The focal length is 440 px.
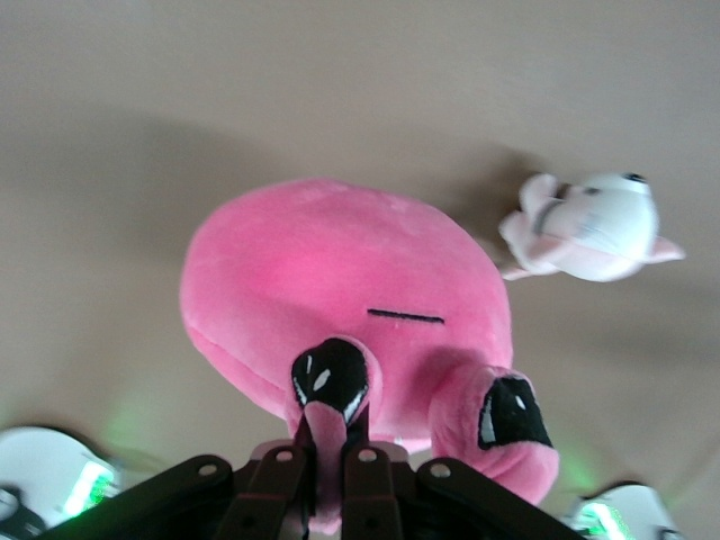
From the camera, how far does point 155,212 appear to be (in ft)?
1.642

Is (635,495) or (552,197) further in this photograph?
(635,495)

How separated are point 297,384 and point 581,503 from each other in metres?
0.927

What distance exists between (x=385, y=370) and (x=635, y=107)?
51.5 cm

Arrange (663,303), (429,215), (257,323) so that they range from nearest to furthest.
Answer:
(257,323)
(429,215)
(663,303)

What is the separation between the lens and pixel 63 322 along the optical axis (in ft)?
1.800

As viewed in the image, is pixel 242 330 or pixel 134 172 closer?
pixel 242 330

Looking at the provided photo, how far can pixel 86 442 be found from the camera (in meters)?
0.638

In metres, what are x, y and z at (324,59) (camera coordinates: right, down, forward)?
(-0.040, -0.224, 0.451)

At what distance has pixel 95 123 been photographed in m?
0.451

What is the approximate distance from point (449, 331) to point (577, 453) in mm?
757

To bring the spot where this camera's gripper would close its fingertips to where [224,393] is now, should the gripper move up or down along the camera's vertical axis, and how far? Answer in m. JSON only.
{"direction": "down", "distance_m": 0.108}

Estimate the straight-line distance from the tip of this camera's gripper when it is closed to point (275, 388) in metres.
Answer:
0.034

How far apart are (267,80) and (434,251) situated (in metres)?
0.341

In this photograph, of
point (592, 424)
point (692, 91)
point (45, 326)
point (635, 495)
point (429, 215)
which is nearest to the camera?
point (429, 215)

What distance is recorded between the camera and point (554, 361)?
0.676 metres

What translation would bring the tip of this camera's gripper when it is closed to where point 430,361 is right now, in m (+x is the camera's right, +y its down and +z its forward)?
(0.038, -0.026, 0.017)

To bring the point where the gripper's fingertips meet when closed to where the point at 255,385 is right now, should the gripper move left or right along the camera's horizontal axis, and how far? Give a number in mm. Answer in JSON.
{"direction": "left", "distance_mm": 35}

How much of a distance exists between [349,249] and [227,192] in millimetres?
355

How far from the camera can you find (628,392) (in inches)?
28.62

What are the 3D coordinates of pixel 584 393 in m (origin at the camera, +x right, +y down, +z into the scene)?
(0.365, 0.196, 0.716)

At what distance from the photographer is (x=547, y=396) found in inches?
27.91

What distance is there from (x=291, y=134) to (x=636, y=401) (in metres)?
0.708

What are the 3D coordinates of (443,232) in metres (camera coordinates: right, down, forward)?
(0.040, -0.021, 0.218)

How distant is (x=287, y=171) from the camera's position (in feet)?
1.633

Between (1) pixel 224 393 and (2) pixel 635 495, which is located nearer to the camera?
(1) pixel 224 393

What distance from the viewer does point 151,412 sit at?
628 millimetres
